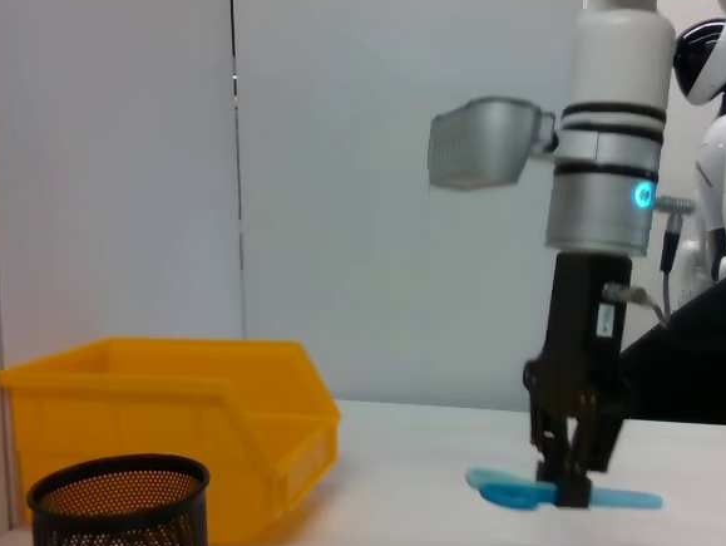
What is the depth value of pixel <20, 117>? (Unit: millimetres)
573 millimetres
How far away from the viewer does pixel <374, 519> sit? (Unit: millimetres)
571 millimetres
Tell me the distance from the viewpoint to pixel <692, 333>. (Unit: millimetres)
1241 millimetres
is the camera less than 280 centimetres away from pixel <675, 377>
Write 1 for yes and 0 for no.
1
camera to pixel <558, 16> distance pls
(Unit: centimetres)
84.0 centimetres
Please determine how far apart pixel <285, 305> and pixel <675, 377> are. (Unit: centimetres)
68.6 centimetres
